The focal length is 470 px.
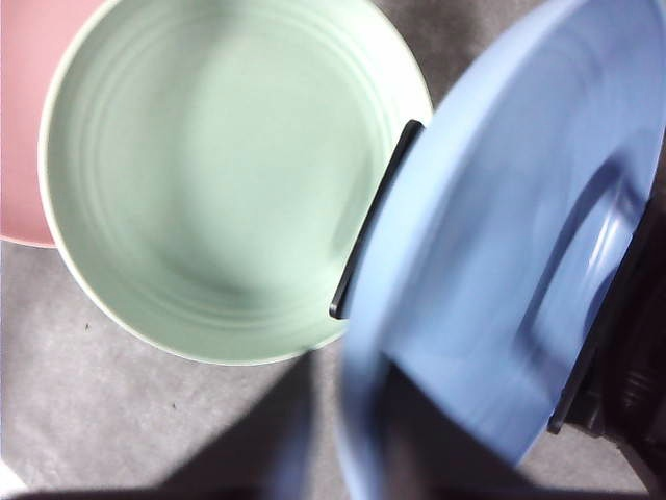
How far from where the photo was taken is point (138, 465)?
36.3cm

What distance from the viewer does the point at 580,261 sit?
203 mm

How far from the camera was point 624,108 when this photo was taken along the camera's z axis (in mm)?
155

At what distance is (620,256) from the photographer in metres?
0.21

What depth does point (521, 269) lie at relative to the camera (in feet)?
0.51

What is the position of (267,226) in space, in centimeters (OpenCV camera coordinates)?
(-4.2, -1.3, 26.7)

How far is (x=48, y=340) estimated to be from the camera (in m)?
0.42

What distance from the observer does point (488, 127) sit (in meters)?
0.10

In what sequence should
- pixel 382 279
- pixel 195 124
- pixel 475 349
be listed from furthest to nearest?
1. pixel 195 124
2. pixel 475 349
3. pixel 382 279

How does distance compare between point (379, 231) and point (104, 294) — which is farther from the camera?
point (104, 294)

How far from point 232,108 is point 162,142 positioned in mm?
39

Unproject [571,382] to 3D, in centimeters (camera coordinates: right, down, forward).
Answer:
(10.1, 5.9, 20.6)

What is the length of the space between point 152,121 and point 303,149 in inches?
3.09

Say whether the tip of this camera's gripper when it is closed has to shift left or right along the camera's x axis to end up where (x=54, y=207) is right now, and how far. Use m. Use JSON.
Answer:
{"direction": "left", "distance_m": 0.122}

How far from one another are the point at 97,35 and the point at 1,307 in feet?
1.21

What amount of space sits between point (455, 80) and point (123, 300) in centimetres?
23.0

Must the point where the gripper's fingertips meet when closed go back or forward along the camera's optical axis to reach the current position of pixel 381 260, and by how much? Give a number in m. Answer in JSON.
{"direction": "back", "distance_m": 0.033}

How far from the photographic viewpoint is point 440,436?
0.255ft

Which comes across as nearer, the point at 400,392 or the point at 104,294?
the point at 400,392

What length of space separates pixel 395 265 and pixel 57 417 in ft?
1.40

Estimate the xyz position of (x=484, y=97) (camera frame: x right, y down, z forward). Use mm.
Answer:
(27, -28, 88)

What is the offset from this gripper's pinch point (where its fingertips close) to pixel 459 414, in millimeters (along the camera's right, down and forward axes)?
(37, 23, 26)

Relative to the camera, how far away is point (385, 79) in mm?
242

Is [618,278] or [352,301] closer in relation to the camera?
[352,301]

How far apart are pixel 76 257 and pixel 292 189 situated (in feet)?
0.37

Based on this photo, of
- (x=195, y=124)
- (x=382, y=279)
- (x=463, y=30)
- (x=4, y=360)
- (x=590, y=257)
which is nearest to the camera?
(x=382, y=279)

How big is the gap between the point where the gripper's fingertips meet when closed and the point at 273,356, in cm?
14.3
